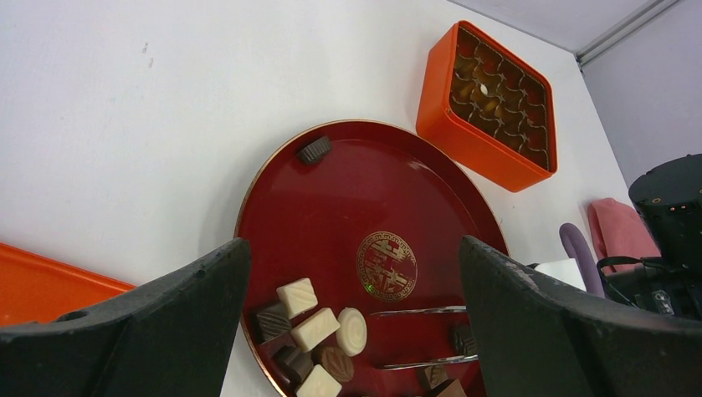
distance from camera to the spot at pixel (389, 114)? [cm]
43.7
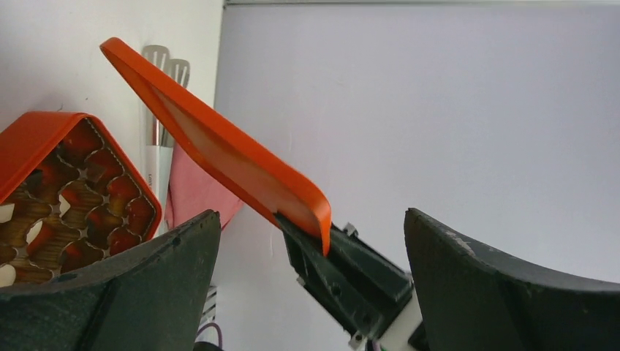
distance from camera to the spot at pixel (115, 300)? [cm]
7.1
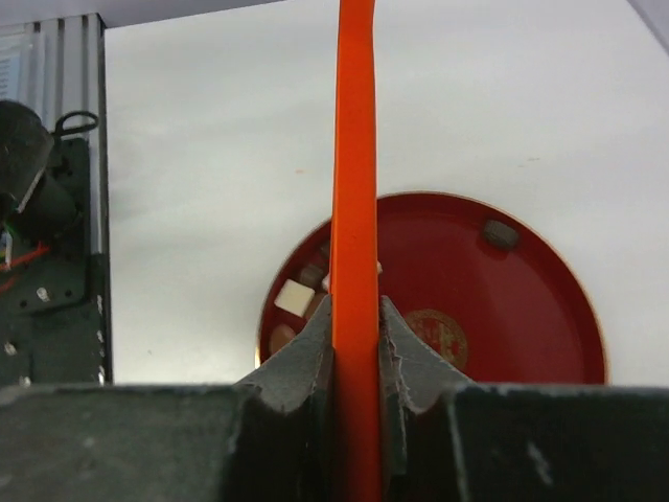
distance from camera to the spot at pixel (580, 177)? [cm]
48.0
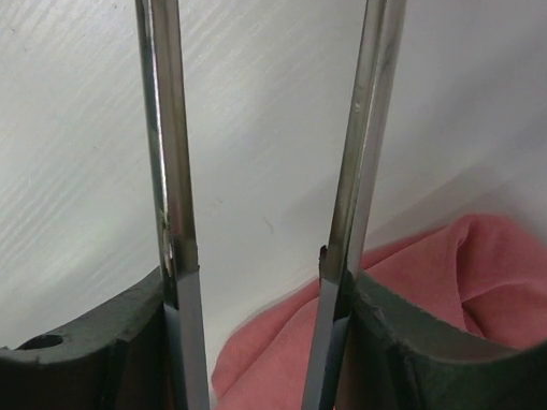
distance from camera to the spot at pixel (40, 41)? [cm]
19.4
